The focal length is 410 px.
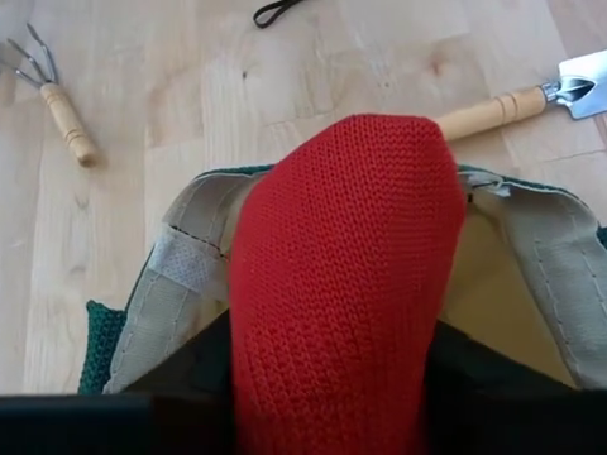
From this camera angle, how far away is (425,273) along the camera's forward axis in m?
0.071

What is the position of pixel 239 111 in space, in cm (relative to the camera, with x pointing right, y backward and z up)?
(-4.6, -28.9, 8.2)

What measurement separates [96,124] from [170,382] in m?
0.309

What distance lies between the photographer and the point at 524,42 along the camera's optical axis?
0.859ft

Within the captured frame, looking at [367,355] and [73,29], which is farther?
[73,29]

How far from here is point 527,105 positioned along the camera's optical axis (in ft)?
0.787

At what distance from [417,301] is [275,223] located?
28mm

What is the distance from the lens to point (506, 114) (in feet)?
0.789

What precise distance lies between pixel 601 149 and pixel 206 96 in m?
0.248

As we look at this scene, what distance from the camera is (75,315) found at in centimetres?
26.8

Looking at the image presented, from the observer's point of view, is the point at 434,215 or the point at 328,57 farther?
the point at 328,57

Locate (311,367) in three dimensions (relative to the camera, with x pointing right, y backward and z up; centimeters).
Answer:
(0.1, -6.3, -2.2)

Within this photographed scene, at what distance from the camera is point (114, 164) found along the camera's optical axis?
0.298 metres

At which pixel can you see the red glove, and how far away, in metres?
(339, 267), 0.067 metres

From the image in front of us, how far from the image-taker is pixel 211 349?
71mm

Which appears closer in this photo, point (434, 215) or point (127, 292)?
point (434, 215)

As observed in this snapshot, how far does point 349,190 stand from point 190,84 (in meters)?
0.273

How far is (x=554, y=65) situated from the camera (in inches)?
10.00
